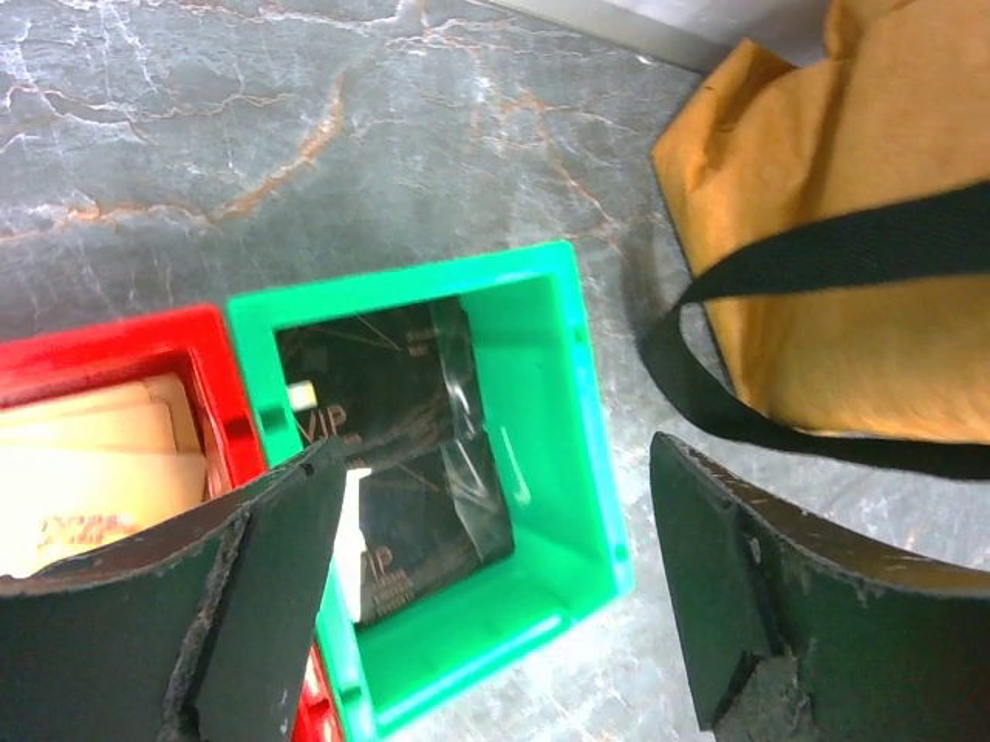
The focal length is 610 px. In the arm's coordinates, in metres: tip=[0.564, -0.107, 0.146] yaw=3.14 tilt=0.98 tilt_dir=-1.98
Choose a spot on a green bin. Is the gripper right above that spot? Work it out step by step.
Green bin: pixel (393, 668)
Where the gripper would land: (357, 421)
Offset right in the image ≈ 0.010 m
Offset up in the image ≈ -0.100 m
Image right, in the arm's axes = (cos(yaw), sin(yaw)) = (cos(3.14), sin(3.14)) = (-1.000, 0.002)
Image up, in the arm's axes = (-sin(yaw), cos(yaw)) = (-0.002, -1.000)
Move = offset right × image right + offset up × image up = 0.010 × (-1.000, 0.002) + (-0.100) × (-0.002, -1.000) = (-0.010, 0.100) m
Target = tip + move = (0.564, -0.107) + (-0.010, 0.100) = (0.554, -0.007) m
Length of the move = √((-0.010)² + 0.100²) = 0.100 m
Lined up (within 0.02 m)? 0.100 ≥ 0.02, so no
